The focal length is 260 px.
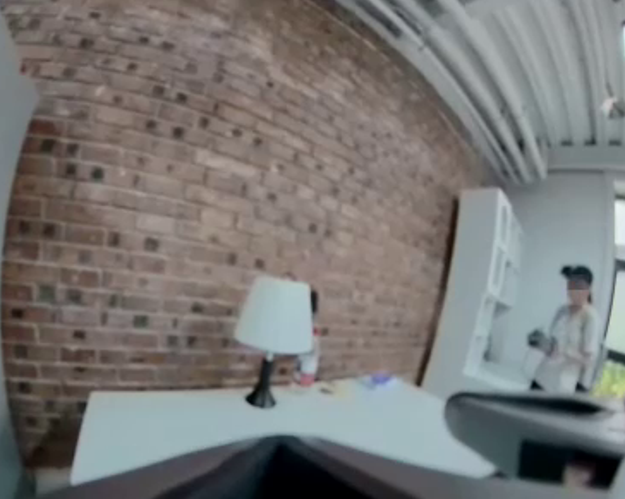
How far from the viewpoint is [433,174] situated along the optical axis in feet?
5.187

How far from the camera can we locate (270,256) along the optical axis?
2.974 feet

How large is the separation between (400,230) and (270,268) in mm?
784

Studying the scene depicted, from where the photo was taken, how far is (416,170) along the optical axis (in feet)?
4.778

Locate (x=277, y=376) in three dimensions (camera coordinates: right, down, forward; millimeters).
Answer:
(-129, 491, 916)

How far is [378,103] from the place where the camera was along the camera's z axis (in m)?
1.268

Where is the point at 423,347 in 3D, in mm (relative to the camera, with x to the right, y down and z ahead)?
(752, 619, 1601)

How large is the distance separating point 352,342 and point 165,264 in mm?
889

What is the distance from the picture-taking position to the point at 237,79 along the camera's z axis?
2.718 feet

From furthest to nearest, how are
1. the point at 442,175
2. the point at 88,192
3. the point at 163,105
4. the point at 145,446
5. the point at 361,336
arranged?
the point at 442,175 → the point at 361,336 → the point at 163,105 → the point at 88,192 → the point at 145,446

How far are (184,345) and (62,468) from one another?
0.636 m

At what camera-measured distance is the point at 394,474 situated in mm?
56

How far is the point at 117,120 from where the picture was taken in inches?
23.85

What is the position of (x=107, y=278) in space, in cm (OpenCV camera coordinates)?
(-56.5, 5.8, 58.6)

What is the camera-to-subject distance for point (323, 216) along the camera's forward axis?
41.38 inches

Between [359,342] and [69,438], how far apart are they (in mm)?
1250

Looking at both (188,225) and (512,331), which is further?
(512,331)

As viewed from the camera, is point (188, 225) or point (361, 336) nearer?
point (188, 225)

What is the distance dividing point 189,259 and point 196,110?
474mm

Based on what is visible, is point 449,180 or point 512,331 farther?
point 512,331

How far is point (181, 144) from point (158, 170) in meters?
0.106

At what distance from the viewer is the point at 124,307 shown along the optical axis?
23.99 inches

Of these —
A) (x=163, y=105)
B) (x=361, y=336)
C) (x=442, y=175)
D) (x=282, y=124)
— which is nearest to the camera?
(x=163, y=105)
